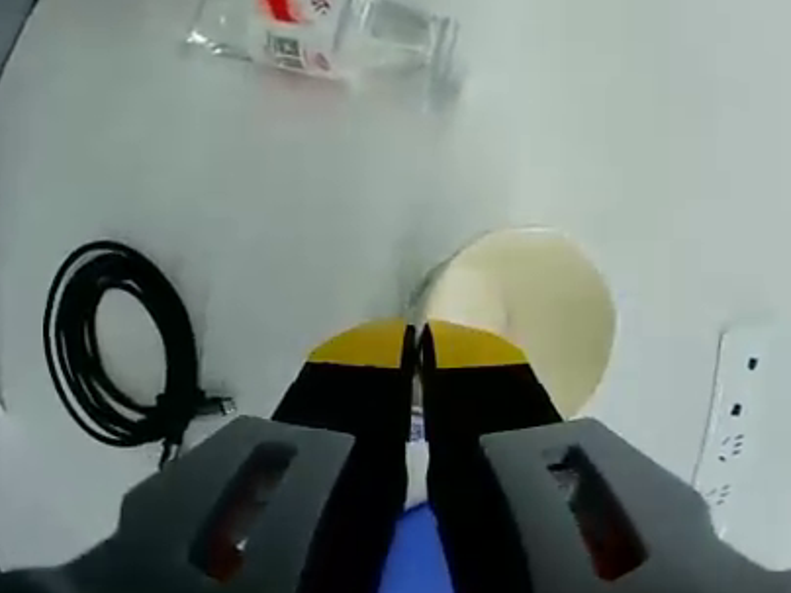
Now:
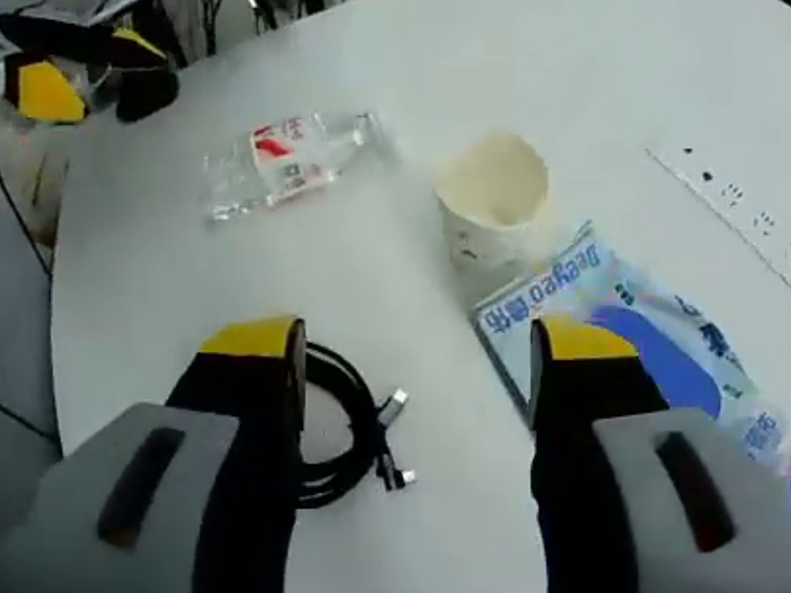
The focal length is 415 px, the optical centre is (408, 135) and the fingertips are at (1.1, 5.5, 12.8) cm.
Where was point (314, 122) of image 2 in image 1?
[353, 2]
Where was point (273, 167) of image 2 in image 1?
[265, 28]
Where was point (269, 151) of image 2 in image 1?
[270, 4]
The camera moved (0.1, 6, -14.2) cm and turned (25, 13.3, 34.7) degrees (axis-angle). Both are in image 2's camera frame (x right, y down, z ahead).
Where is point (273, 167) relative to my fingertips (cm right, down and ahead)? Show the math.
In image 1: (265, 28)
Lens distortion: small
Corrected for the turn = (265, 28) rotated by (-25, -13.3, -34.7) degrees = (159, 350)
Parallax in y = 350 - 167 = 183 px
Pixels from centre = 350 - 135 = 215 px
Depth = (focal length · move down - pixels from centre · move ahead) / parallax = (415 · 6 - 215 · (-14.2)) / 183 = (2490 - (-3053)) / 183 = 5543 / 183 = 30.3 cm
Right of the camera ≈ -10.3 cm
Down from the camera ≈ 2.4 cm
Offset = (right, down, depth) - fingertips = (-10.3, 2.4, 30.3) - (1.1, 5.5, 12.8) = (-11.4, -3.1, 17.5) cm
Is that point where the fingertips would close? no
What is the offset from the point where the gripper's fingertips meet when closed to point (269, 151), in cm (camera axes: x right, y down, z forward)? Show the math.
In image 1: (270, 4)
Lens distortion: small
Corrected for the turn = (270, 4) rotated by (-25, -13.3, -34.7) degrees = (153, 321)
Parallax in y = 321 - 151 = 170 px
Pixels from centre = 321 - 135 = 186 px
Depth = (focal length · move down - pixels from centre · move ahead) / parallax = (415 · 6 - 186 · (-14.2)) / 170 = (2490 - (-2641.2)) / 170 = 5131.2 / 170 = 30.2 cm
Right of the camera ≈ -10.6 cm
Down from the camera ≈ 1.2 cm
Offset = (right, down, depth) - fingertips = (-10.6, 1.2, 30.2) - (1.1, 5.5, 12.8) = (-11.7, -4.3, 17.4) cm
Is that point where the fingertips would close? no
